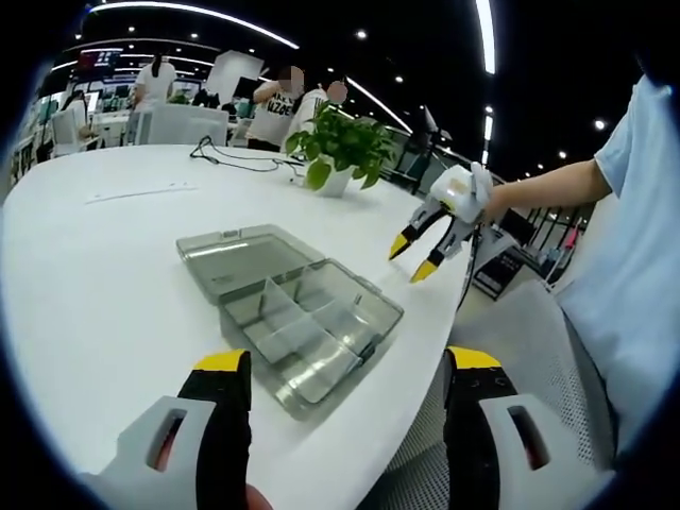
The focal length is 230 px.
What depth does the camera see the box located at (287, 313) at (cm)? 19.4
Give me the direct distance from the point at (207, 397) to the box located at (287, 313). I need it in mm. 133
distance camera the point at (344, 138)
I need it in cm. 60.6
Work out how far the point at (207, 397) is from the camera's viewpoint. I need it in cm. 6.1
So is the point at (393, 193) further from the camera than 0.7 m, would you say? Yes
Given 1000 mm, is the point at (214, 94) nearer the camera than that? No
